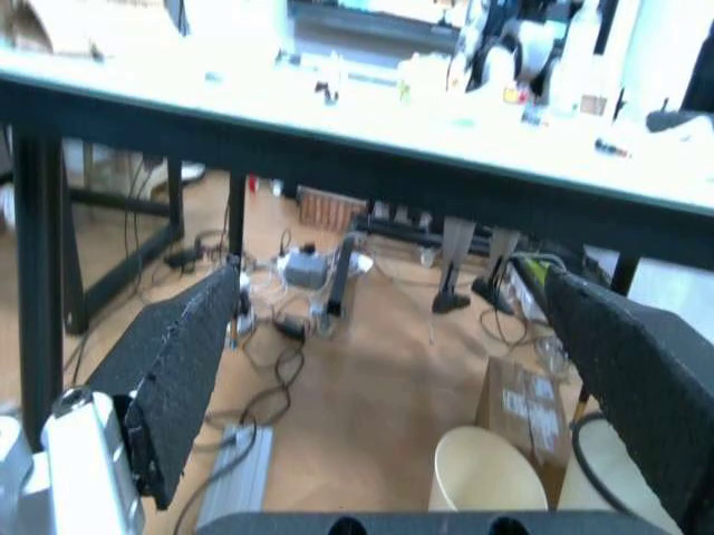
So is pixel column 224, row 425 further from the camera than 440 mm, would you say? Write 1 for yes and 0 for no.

1

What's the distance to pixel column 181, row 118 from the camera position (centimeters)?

About 31.5 cm.

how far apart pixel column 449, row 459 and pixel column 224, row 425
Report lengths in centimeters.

The distance is about 65.8 cm.

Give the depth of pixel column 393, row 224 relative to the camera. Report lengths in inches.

Pixel column 393, row 224 sits about 82.6 in away.

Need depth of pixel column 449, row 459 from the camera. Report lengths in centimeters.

Pixel column 449, row 459 sits about 82.9 cm away.

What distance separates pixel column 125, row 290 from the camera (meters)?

1.505 m.

